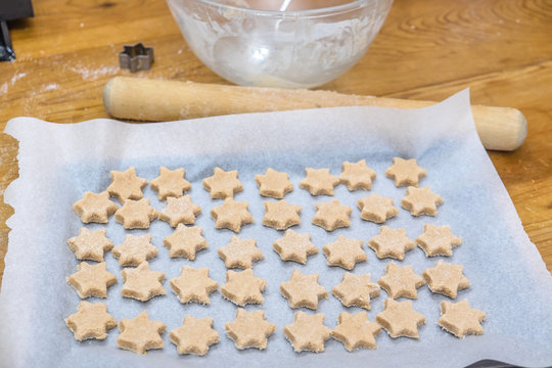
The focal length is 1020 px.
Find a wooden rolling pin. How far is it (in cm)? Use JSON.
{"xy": [275, 98], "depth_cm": 100.8}
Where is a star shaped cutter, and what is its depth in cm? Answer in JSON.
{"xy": [136, 57], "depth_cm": 108.2}
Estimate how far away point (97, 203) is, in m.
0.925
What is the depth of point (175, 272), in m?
0.886
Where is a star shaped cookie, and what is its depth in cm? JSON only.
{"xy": [356, 330], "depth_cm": 83.8}
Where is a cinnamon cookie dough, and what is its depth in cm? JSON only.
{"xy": [91, 321], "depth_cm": 82.7}
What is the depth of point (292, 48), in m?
0.989
